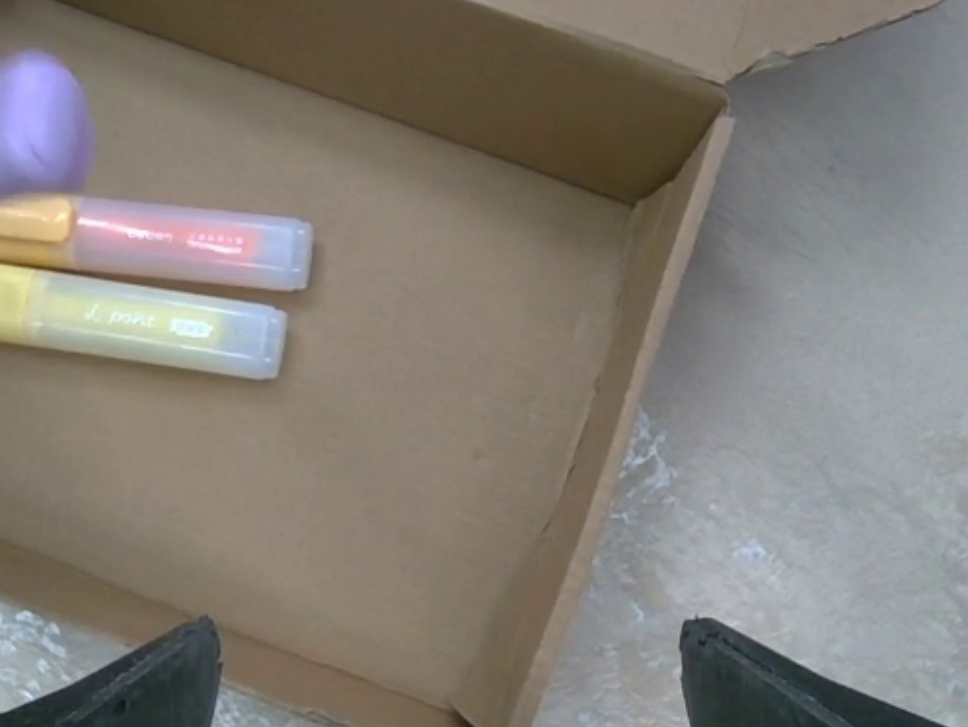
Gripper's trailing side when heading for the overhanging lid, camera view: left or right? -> left
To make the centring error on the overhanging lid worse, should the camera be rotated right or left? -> left
